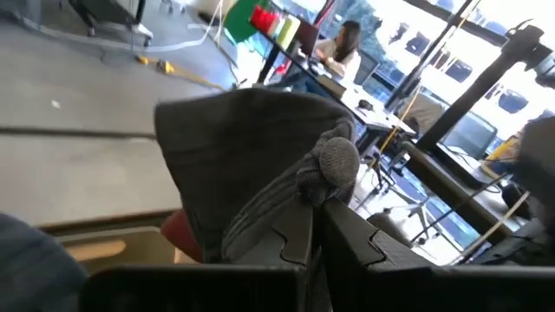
> Along the viewing direction, how far away is the surface at (71, 180)? Answer in centimeters.
~137 centimeters.
> The surface at (103, 100) and the surface at (397, 13): which of them is farther from the lens?
The surface at (397, 13).
> Give me the range from the camera to the surface at (16, 134). Answer in centimeters.
~142 centimeters.
> Could you tell me how far apart the surface at (41, 20) and the surface at (199, 46) really are? Answer in centimeters.
~182 centimeters.
